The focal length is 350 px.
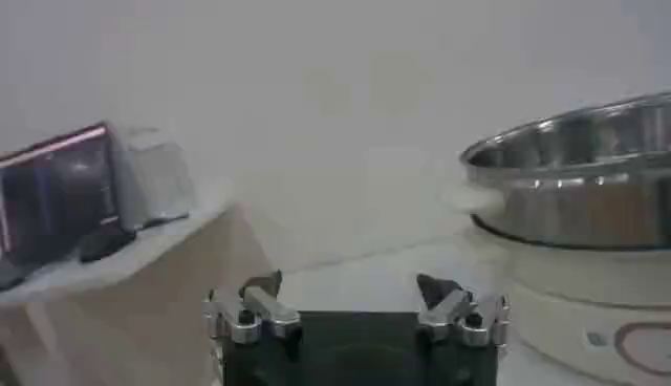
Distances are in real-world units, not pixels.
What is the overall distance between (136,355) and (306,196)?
68.3 cm

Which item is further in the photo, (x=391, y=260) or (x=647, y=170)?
(x=391, y=260)

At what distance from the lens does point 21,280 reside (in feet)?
1.82

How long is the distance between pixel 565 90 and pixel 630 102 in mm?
226

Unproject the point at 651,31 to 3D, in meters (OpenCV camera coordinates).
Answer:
(0.553, -0.281, 0.601)

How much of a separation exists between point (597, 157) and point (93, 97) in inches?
39.12

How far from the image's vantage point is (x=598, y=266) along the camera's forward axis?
288 mm

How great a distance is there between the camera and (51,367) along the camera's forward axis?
101.8 centimetres

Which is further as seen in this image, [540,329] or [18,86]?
[18,86]

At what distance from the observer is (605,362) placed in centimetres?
31.8

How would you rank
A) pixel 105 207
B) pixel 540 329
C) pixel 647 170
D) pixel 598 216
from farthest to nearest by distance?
pixel 105 207 → pixel 540 329 → pixel 598 216 → pixel 647 170

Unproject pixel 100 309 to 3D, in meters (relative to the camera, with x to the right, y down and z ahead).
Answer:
(-0.640, 0.319, 0.941)

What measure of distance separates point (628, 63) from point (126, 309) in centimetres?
125.4

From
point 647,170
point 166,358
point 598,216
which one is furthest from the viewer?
point 166,358

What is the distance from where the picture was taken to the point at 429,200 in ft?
2.42

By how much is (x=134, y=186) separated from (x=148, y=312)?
0.34 metres

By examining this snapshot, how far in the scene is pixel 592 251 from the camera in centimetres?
28.3

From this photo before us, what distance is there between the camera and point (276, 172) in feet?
2.54

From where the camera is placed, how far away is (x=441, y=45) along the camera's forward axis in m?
0.67

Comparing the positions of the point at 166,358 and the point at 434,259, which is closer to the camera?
the point at 434,259

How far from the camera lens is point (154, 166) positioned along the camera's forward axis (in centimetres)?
76.6

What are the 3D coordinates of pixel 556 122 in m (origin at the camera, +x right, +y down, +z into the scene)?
(0.316, -0.101, 0.487)

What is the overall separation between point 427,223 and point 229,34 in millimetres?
582
